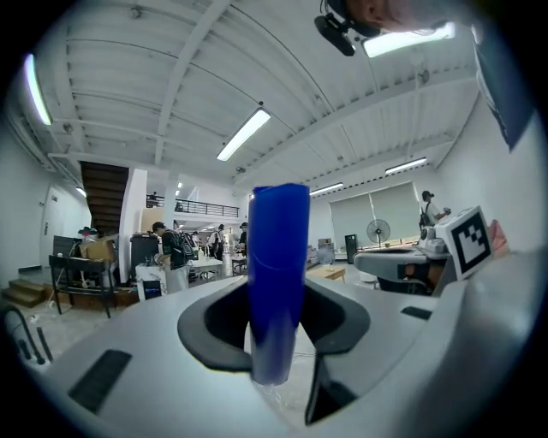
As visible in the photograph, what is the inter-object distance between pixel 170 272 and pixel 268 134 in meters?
2.657

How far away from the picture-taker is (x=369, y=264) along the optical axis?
14.5 centimetres

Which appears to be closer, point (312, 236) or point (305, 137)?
point (305, 137)

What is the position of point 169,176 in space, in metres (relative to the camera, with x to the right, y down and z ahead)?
(-2.110, -0.748, 2.182)

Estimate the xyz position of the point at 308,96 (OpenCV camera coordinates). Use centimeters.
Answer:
(47.1, -151.0, 129.0)

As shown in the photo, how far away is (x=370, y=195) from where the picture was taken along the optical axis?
402.6 centimetres

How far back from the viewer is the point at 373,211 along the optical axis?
3924 mm

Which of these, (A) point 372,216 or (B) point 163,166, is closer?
(B) point 163,166

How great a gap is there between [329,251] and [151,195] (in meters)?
8.317

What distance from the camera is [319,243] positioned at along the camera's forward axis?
491.7cm

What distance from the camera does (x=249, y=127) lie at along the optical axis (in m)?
1.441

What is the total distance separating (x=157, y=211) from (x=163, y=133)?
263.5cm

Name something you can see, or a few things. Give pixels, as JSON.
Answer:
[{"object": "bottle", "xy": [278, 281]}]

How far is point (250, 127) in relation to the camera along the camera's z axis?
1.429 metres

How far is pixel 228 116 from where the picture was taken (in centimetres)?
153.9

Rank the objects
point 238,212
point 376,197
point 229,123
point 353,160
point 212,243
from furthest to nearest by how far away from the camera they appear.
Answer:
1. point 238,212
2. point 376,197
3. point 212,243
4. point 353,160
5. point 229,123

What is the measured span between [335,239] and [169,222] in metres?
5.383

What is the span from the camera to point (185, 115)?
1.342m
